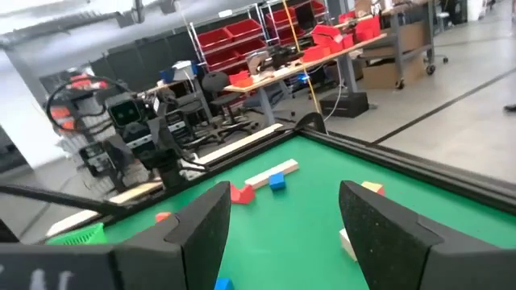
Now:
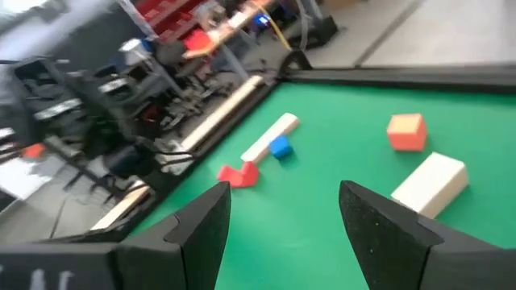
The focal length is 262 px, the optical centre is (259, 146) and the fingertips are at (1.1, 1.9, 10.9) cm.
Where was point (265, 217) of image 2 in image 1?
[248, 228]
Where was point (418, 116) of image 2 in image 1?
[380, 185]
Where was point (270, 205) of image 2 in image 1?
[256, 222]
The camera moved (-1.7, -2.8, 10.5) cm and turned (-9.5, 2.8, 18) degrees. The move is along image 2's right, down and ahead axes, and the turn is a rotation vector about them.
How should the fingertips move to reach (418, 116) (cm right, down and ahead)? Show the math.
In image 1: (380, 185)
Lens distortion: small
Corrected for the turn = (380, 185) rotated by (9.5, -2.8, -18) degrees = (364, 105)
Disparity in x = 364 − 418 = -54 px
Pixels from centre = 364 − 259 = 105 px
Depth = (focal length × move right − pixels from centre × move ahead) ÷ disparity = (262 × (-1.7) − 105 × 10.5) ÷ (-54) = (-445.4 − 1102.5) ÷ (-54) = -1547.9 ÷ (-54) = 28.7 cm
Right of the camera ≈ 17.7 cm
Down from the camera ≈ -3.3 cm
From the fingertips = (right, down, depth) − fingertips = (17.7, -3.3, 28.7) − (1.1, 1.9, 10.9) = (16.6, -5.2, 17.8) cm
Would the fingertips close on that exact spot? no
